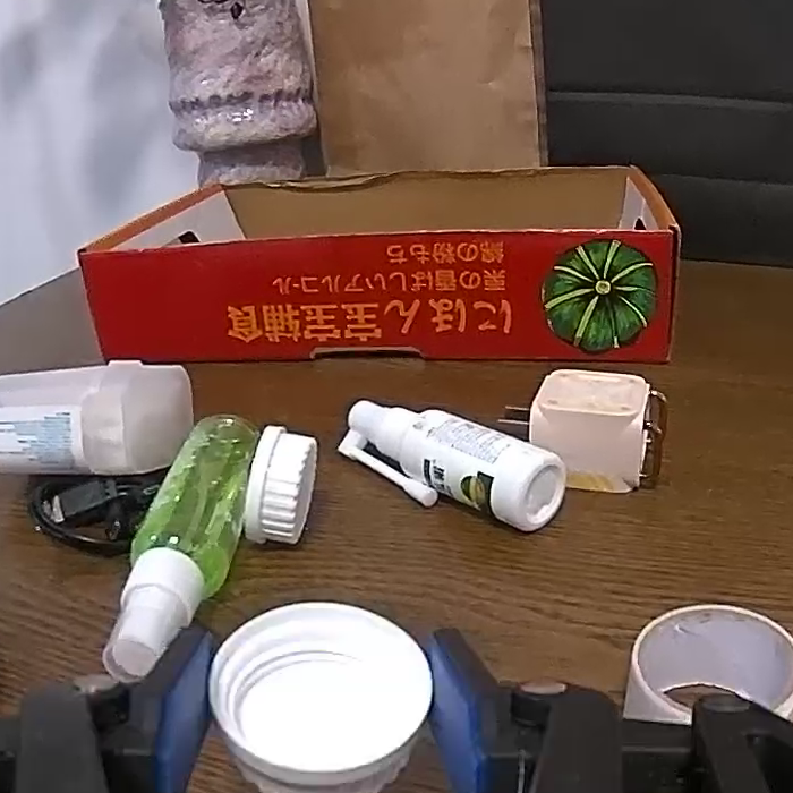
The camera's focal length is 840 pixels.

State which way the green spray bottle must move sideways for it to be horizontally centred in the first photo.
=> right
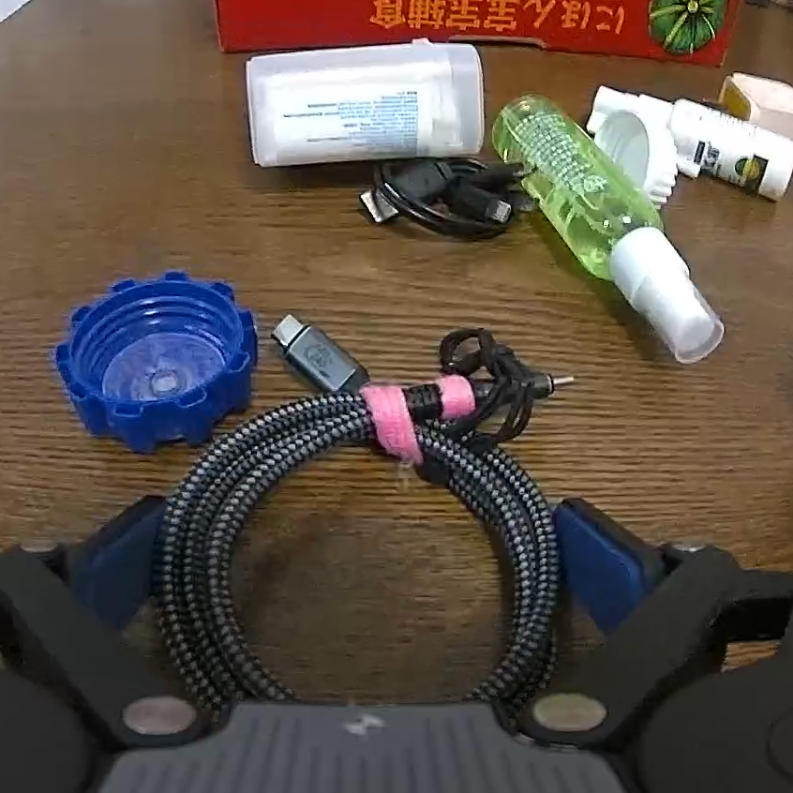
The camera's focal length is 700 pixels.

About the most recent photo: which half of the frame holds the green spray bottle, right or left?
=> right
